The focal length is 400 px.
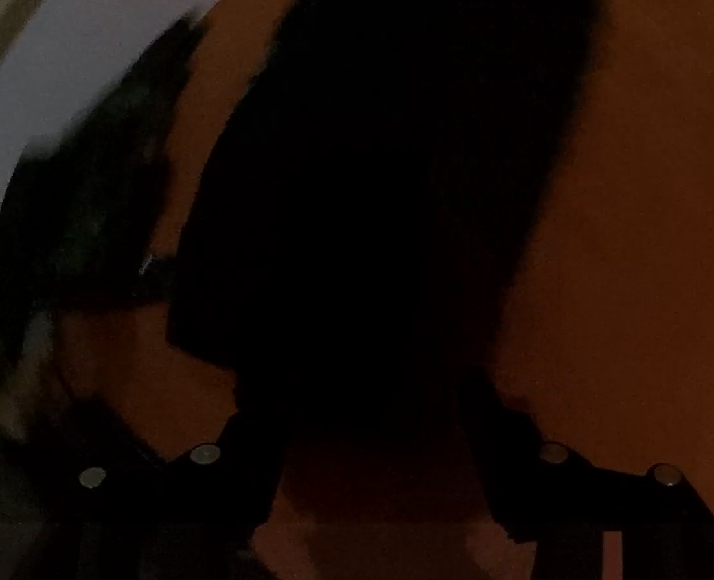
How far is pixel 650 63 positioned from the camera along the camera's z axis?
134 mm

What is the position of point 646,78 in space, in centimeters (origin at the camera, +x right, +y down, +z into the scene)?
(13.9, -10.1, 13.4)

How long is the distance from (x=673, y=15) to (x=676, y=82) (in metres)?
0.06

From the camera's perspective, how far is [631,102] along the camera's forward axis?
0.14m

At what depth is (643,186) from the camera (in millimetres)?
133

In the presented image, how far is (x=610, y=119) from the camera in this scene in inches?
5.63

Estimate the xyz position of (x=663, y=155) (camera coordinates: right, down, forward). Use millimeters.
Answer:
(132, -57, 128)

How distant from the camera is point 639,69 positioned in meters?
0.14

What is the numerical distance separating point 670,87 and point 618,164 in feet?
0.18

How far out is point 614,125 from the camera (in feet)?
0.46

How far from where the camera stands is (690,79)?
0.12 metres

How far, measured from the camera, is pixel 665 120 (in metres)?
0.13

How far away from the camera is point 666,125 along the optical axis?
0.420 feet

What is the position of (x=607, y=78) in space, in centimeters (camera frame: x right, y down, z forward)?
(12.0, -10.1, 14.5)
